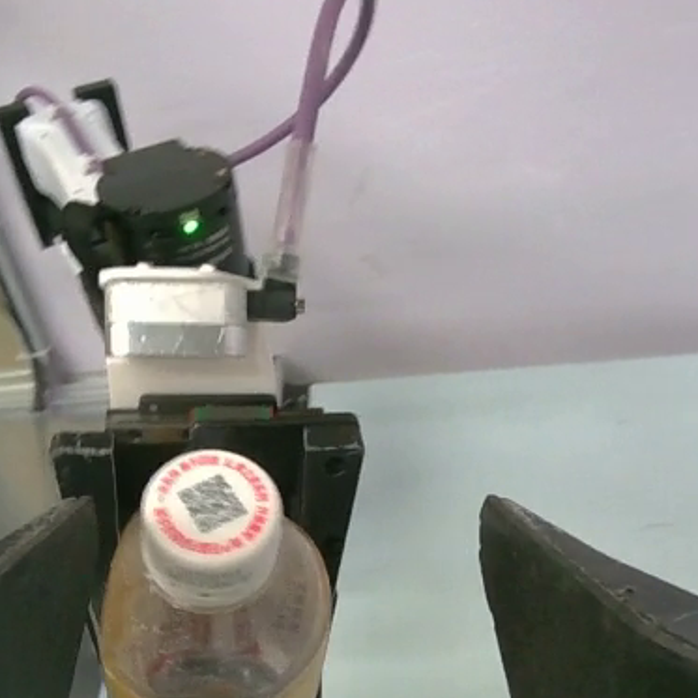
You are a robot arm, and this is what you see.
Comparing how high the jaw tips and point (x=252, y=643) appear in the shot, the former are higher.
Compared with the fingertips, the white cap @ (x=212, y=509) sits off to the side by 0.016 m to the left.
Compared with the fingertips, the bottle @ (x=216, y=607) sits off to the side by 0.016 m to the left.
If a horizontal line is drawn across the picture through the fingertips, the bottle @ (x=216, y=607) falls below it.
